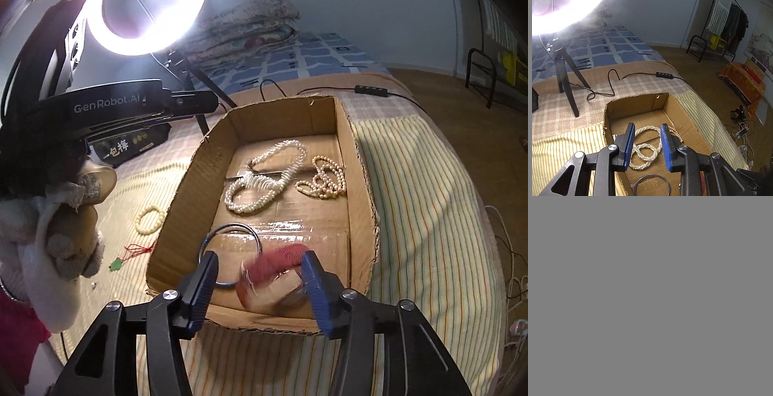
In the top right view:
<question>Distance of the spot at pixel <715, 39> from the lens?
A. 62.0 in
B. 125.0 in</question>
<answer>A.</answer>
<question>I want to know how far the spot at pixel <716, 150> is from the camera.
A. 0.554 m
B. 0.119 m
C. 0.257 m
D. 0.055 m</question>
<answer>C.</answer>
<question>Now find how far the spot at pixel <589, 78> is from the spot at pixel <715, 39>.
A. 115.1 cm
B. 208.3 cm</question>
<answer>B.</answer>
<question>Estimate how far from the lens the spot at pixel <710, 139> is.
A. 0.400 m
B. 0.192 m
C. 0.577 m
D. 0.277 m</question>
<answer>D.</answer>
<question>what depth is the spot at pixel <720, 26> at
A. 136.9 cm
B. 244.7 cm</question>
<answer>A.</answer>
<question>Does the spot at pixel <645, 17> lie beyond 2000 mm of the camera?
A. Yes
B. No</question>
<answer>B.</answer>
